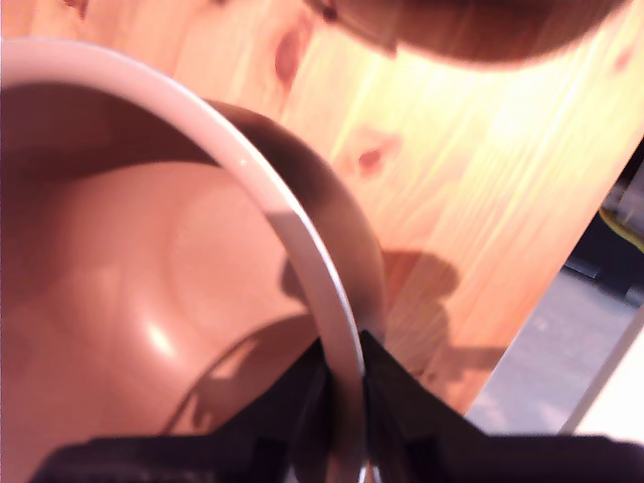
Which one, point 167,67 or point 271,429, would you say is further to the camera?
point 167,67

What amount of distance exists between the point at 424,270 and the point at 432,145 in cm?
9.0

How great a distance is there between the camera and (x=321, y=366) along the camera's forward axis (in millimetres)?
107

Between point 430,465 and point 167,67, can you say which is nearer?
point 430,465

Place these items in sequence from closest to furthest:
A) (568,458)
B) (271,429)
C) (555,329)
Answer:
1. (568,458)
2. (271,429)
3. (555,329)

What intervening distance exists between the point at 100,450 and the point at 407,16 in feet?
1.058

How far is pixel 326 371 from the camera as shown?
0.107 m

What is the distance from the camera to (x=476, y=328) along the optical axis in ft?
1.097

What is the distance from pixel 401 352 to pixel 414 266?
0.069m

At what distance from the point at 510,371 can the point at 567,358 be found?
134mm

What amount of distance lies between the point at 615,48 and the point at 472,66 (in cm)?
8.5

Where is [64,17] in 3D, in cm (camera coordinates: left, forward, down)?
(22.0, 38.5, -18.8)

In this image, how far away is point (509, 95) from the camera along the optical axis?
304 millimetres

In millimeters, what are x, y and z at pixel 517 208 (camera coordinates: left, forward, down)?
(-132, 315, -21)

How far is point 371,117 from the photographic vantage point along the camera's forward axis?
0.330 meters

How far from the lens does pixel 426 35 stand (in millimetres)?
311

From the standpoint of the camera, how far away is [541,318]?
3.609 feet

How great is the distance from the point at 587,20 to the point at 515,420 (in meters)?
1.117

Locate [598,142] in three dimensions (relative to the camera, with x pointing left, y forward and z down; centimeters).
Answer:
(-17.6, 29.6, -6.3)

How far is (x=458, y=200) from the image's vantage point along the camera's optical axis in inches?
12.71

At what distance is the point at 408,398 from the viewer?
0.298 ft

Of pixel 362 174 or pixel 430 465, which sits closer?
pixel 430 465

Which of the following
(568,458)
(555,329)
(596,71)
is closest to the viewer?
(568,458)
